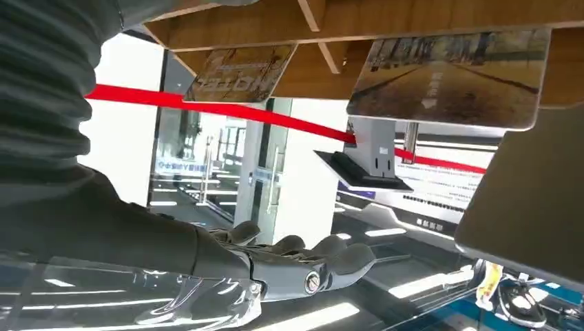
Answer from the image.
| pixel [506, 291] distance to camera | 68.6 inches |
